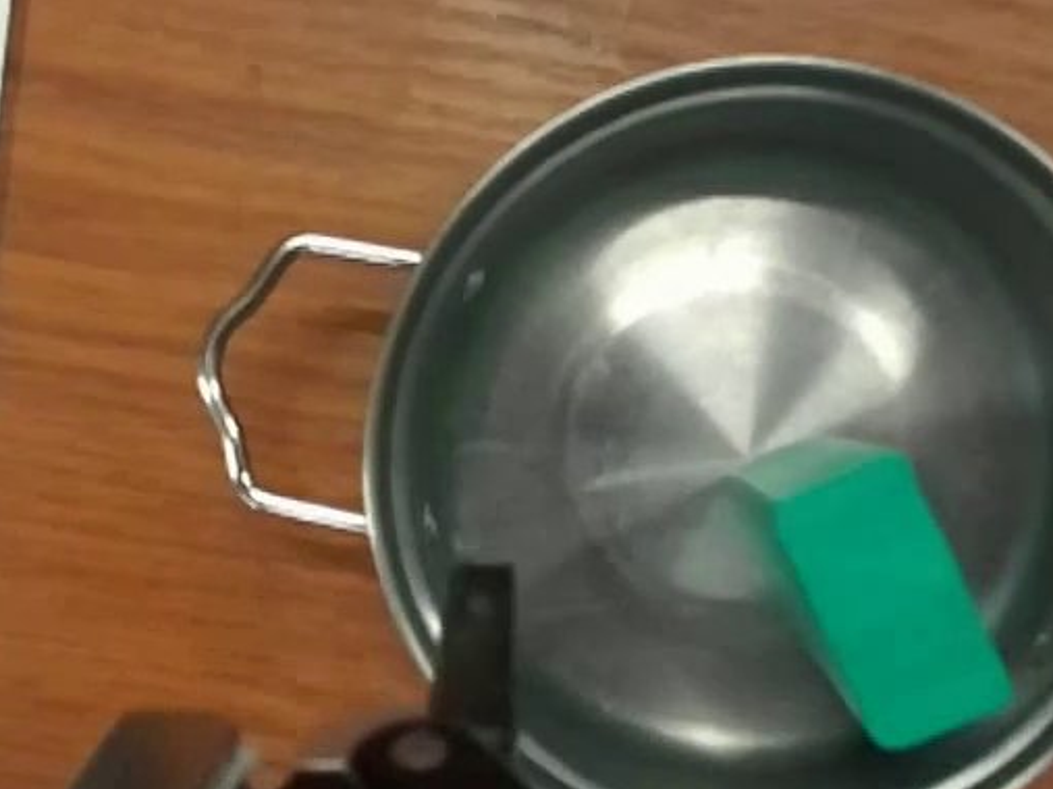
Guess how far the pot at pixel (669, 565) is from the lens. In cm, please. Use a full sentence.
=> From where the picture was taken, the pot at pixel (669, 565) is about 20.4cm away.
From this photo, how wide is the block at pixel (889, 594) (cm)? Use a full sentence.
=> The physical width of the block at pixel (889, 594) comes out to 2.0cm.
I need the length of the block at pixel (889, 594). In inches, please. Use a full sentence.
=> The longest visible dimension of the block at pixel (889, 594) is 1.6in.
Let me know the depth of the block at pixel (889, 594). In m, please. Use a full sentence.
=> The z-distance from the camera to the block at pixel (889, 594) is 0.180m.
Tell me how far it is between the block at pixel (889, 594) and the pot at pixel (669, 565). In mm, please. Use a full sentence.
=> The block at pixel (889, 594) and the pot at pixel (669, 565) are 35mm apart.
